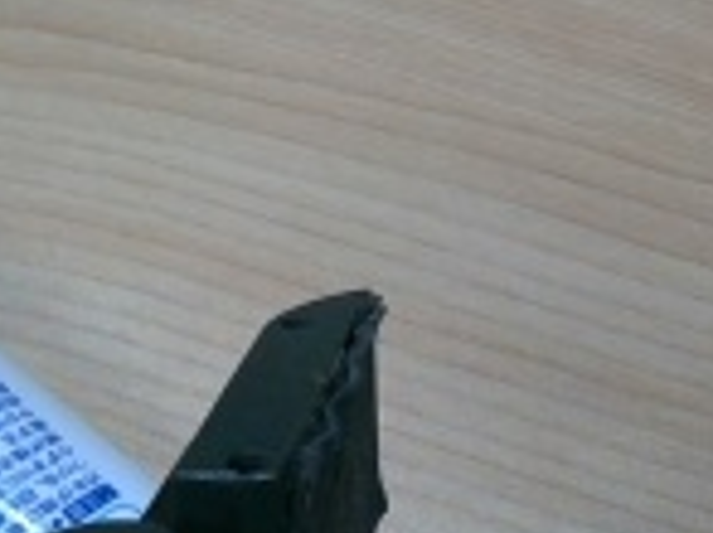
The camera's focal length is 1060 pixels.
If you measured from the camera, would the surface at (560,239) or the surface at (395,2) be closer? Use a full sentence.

The surface at (560,239) and the surface at (395,2) differ in depth, and the closer of them is the surface at (560,239).

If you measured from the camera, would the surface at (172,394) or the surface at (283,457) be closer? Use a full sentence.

The surface at (172,394) and the surface at (283,457) differ in depth, and the closer of them is the surface at (283,457).

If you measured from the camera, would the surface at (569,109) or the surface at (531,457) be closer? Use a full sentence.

The surface at (569,109) and the surface at (531,457) differ in depth, and the closer of them is the surface at (531,457).

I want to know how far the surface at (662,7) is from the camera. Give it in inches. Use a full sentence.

Along the camera's viewing axis, the surface at (662,7) is 9 inches out.

